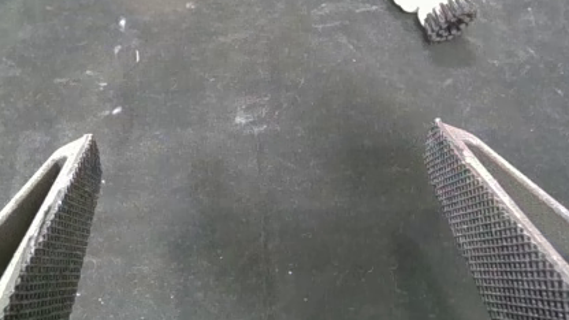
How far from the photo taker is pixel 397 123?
23.4cm

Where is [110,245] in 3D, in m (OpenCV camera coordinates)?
(-0.081, 0.040, 0.196)

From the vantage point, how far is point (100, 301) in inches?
7.30

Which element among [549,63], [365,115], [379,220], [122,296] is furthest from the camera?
[549,63]

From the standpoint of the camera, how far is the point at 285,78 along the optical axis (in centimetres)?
24.1

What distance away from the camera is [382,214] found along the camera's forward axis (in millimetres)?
214

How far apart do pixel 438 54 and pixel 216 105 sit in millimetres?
126

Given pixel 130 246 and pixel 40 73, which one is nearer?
pixel 130 246

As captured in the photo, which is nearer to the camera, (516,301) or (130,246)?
(516,301)

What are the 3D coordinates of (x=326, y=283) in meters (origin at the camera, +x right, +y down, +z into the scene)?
(0.018, 0.055, 0.199)

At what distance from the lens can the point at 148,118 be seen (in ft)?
0.738

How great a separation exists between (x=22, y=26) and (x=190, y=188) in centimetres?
14.5

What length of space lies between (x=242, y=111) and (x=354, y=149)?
0.060 metres

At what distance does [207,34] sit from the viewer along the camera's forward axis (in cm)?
24.9

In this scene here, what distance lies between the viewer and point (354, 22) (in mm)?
260

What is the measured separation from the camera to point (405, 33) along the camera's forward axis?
0.260m

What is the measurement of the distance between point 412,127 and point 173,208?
0.127 meters

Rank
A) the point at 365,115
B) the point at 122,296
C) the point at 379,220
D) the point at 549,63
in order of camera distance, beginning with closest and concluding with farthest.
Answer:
the point at 122,296
the point at 379,220
the point at 365,115
the point at 549,63

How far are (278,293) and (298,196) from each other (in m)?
0.046

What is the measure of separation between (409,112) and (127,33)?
0.162m

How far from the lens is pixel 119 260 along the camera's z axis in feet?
0.635

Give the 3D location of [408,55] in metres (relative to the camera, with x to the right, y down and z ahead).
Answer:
(0.067, -0.057, 0.252)

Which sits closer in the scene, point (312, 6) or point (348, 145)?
point (348, 145)
